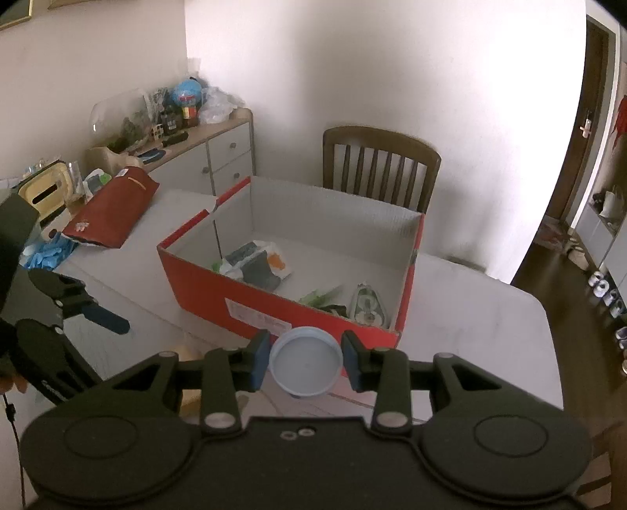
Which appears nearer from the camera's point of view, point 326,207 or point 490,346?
point 490,346

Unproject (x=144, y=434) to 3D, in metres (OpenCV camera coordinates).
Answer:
(-0.034, 0.035, 0.046)

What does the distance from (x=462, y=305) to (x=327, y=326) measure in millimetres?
257

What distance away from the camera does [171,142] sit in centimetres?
87.0

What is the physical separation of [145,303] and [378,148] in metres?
0.948

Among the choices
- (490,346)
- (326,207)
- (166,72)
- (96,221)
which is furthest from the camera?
(166,72)

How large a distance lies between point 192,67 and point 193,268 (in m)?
1.261

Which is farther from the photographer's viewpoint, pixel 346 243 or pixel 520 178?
pixel 520 178

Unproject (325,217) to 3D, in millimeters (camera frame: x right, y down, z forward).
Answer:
(28, -77, 444)

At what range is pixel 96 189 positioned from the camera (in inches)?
25.26

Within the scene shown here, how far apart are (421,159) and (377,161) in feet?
0.622

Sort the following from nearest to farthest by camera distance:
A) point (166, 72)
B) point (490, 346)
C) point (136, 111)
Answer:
point (490, 346) < point (136, 111) < point (166, 72)

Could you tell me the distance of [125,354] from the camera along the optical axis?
1.052ft

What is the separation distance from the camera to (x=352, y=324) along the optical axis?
0.239 m

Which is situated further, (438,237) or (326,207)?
(438,237)

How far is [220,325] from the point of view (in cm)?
36.1

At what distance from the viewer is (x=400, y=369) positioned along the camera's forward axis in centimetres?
8.2

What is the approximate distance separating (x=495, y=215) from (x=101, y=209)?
1.318 m

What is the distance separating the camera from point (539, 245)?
1869 millimetres

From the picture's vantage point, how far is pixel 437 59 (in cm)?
73.4

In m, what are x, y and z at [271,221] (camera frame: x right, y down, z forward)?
(-0.060, -0.078, 0.491)

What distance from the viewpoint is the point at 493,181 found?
0.923 metres

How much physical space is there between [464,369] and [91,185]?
88.9 cm
